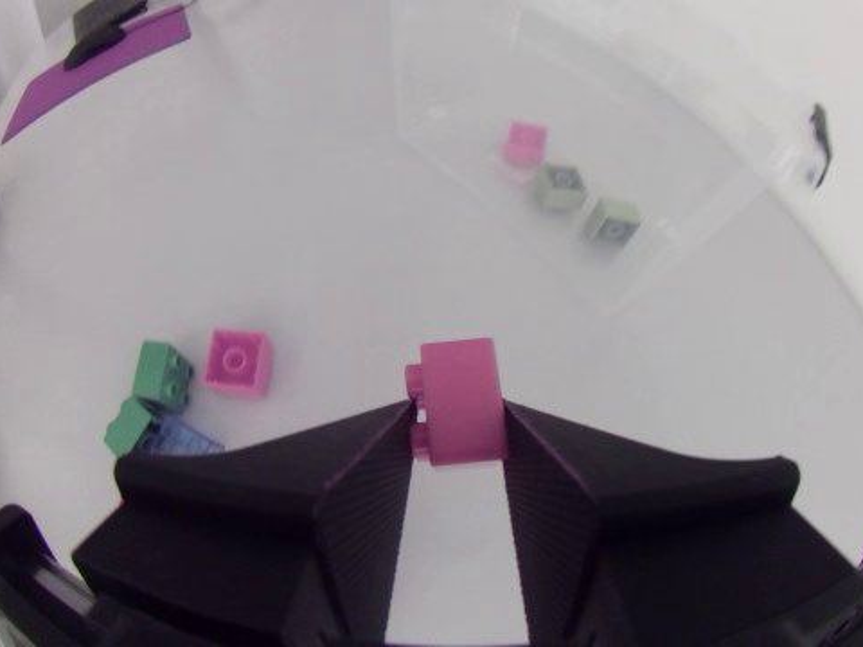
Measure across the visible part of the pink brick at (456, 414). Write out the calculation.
Actual size ≈ 3.2 cm
Opposite edges: (450, 342), (461, 462)
Size in pixels = sqrt((461 - 450)^2 + (462 - 342)^2) = 121 px
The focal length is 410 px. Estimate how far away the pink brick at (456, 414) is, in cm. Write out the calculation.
Depth = focal length * actual size / size in pixels = 410 * 3.2 / 121 = 10.8 cm
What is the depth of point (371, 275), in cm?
25.1
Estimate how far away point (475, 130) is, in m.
0.25
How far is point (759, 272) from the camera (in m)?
0.33
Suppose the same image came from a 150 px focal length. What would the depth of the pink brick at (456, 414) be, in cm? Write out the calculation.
Depth = focal length * actual size / size in pixels = 150 * 3.2 / 121 = 4.0 cm
